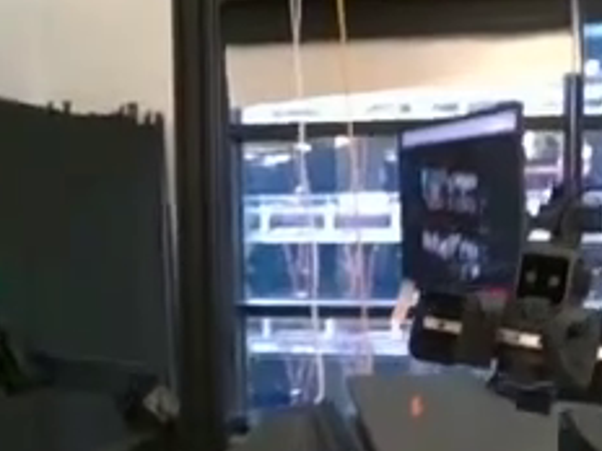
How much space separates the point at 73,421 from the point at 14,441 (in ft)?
0.82

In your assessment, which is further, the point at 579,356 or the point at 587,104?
the point at 587,104

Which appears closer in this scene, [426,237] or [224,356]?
[224,356]

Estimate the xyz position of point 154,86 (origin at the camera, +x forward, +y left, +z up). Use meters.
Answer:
(3.809, 0.632, 0.599)

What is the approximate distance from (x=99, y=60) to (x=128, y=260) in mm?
885

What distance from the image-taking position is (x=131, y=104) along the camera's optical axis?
3.82 meters

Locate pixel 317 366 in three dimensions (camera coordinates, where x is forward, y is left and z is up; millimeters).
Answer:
(4056, -88, -689)

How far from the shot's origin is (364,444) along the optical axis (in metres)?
1.37

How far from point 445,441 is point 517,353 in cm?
70.3

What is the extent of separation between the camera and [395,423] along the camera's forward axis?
4.522 feet

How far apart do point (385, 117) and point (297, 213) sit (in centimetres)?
61.6

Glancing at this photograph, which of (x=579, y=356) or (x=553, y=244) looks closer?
(x=579, y=356)

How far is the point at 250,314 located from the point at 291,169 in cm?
73.8

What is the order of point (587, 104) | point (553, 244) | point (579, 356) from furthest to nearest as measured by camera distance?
point (587, 104) → point (553, 244) → point (579, 356)

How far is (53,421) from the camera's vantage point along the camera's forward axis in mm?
3206

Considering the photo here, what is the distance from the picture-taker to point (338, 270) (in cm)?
403.0

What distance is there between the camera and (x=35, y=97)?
3.79 m

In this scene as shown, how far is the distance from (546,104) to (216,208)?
10.707ft

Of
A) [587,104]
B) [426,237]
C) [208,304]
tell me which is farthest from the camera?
[587,104]

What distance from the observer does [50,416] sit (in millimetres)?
3207

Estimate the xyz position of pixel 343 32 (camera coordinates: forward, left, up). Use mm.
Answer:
(4035, -210, 898)

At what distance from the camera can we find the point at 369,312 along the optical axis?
13.106 feet

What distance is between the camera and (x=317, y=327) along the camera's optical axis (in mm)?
4062
